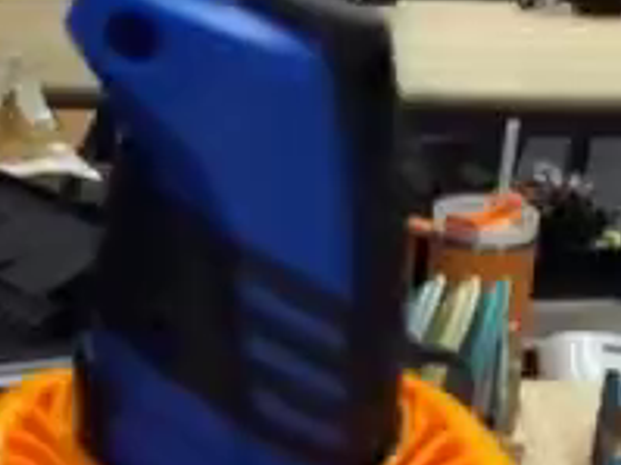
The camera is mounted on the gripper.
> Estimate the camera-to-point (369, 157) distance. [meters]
0.167 m
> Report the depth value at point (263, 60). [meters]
0.163 m
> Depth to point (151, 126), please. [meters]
0.167 m
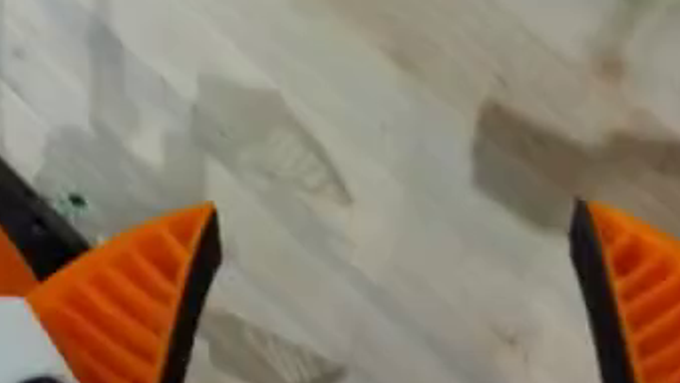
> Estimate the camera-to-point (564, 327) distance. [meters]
0.305 m
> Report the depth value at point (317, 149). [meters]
0.357 m
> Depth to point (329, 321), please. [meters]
0.384 m
